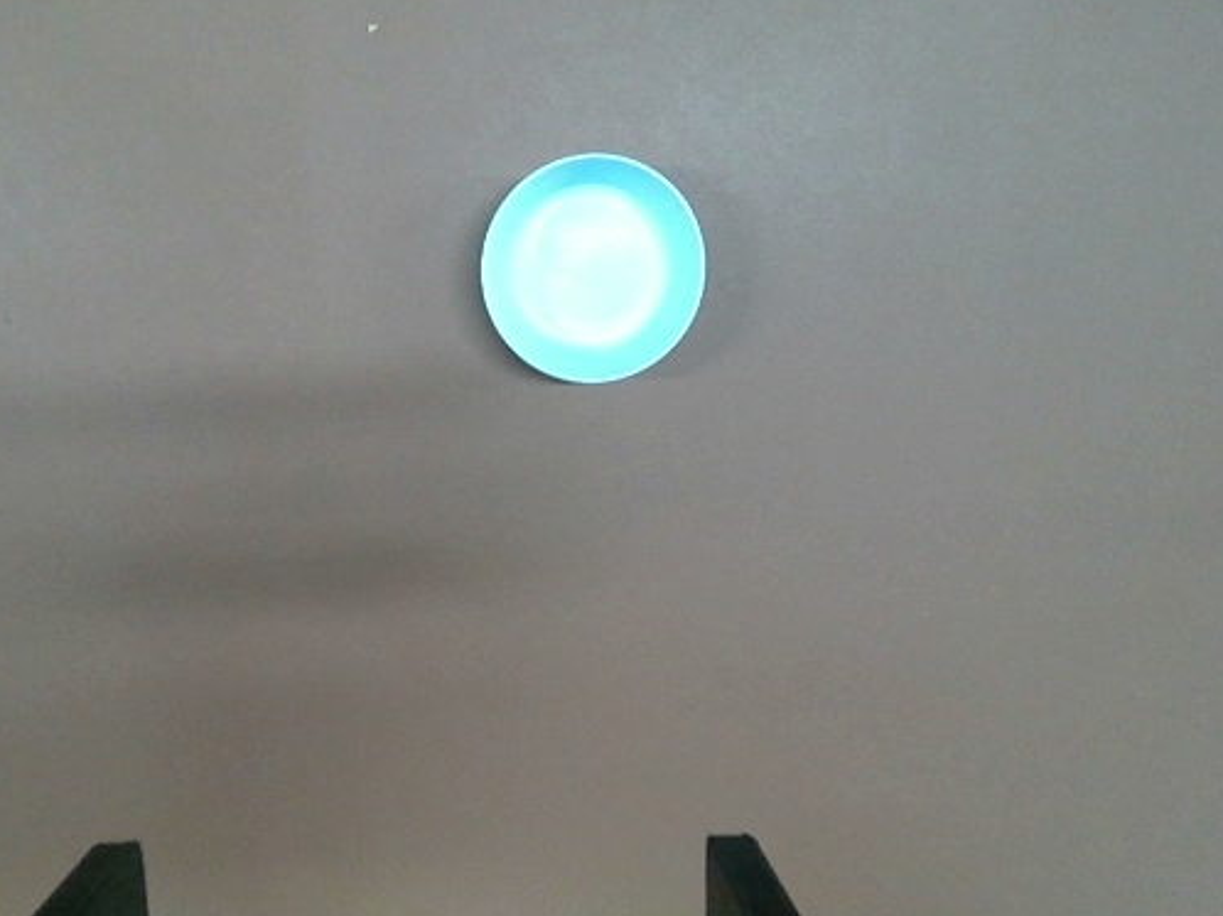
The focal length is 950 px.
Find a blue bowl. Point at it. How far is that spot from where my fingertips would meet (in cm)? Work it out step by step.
Where the fingertips would meet: at (427, 853), depth: about 16.4 cm
Blue bowl: at (595, 263), depth: about 54.4 cm
Ahead = object depth - fingertip depth = 54.4 - 16.4 = 38.0 cm
Right of the fingertips: about 7.1 cm
Down from the fingertips: about -19.9 cm
Straight-line distance = sqrt(ahead^2 + right^2 + down^2) = sqrt(38.0^2 + 7.1^2 + (-19.9)^2) = 43.5 cm
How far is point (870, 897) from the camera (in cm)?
64.7
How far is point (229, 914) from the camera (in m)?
0.679
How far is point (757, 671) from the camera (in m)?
0.607
